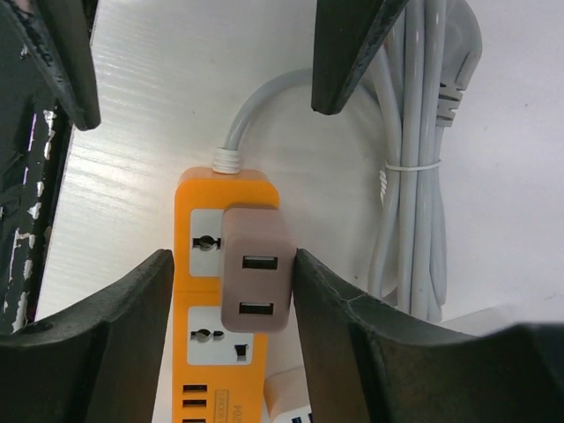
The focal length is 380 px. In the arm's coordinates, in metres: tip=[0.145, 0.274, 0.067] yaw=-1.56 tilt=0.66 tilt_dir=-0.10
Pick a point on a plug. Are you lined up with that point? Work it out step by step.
Plug: at (258, 246)
Going straight down, the gripper lands at: (230, 255)
Gap right in the image ≈ 0.008 m
Gap up in the image ≈ 0.009 m
Image right, in the arm's axes = (cos(yaw), sin(yaw)) = (cos(-1.56), sin(-1.56)) = (0.011, -1.000)
Image up, in the arm's axes = (-sin(yaw), cos(yaw)) = (1.000, 0.011)
Move = gap right * image right + gap up * image up = 0.008 * (0.011, -1.000) + 0.009 * (1.000, 0.011) = (0.009, -0.008) m
Target = tip + move = (0.145, 0.274) + (0.009, -0.008) = (0.154, 0.266) m
Distance to move = sqrt(0.009^2 + (-0.008)^2) = 0.012 m
Lined up (within 0.02 m)? 0.012 < 0.02, so yes
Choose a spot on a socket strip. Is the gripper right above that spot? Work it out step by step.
Socket strip: at (218, 356)
Going straight down, the gripper lands at: (230, 255)
Gap right in the image ≈ -0.004 m
Gap up in the image ≈ -0.066 m
Image right, in the arm's axes = (cos(yaw), sin(yaw)) = (cos(-1.56), sin(-1.56)) = (0.011, -1.000)
Image up, in the arm's axes = (-sin(yaw), cos(yaw)) = (1.000, 0.011)
Move = gap right * image right + gap up * image up = -0.004 * (0.011, -1.000) + (-0.066) * (1.000, 0.011) = (-0.066, 0.003) m
Target = tip + move = (0.145, 0.274) + (-0.066, 0.003) = (0.079, 0.277) m
Distance to move = sqrt((-0.066)^2 + 0.003^2) = 0.066 m
Lined up (within 0.02 m)? 0.066 >= 0.02, so no
